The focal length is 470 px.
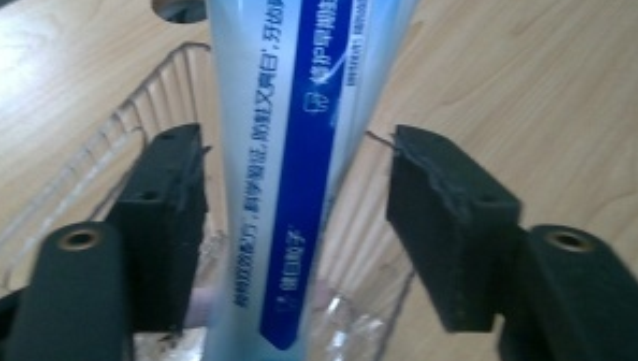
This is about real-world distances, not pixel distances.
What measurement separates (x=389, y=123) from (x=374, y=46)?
181mm

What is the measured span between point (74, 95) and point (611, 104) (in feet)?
1.08

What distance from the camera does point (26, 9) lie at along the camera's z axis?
0.29m

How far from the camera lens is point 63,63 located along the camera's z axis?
0.27m

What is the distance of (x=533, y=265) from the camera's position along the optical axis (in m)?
0.07

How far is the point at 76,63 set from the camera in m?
0.27

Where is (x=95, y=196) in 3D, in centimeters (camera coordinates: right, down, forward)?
(-11.5, 0.8, 22.8)

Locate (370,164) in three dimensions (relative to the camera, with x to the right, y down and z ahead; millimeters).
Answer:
(14, -4, 129)

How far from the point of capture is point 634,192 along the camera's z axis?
10.75 inches

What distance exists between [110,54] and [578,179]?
286 mm

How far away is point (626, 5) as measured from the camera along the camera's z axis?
36.4cm

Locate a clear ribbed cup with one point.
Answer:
[125,138]

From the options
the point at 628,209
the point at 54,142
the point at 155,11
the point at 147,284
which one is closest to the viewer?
the point at 147,284

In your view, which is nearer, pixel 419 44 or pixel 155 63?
pixel 155 63

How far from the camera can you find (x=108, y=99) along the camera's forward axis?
263 mm

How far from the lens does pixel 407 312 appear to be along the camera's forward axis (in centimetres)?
22.0

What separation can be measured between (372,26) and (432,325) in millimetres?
159

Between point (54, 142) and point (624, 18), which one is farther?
point (624, 18)
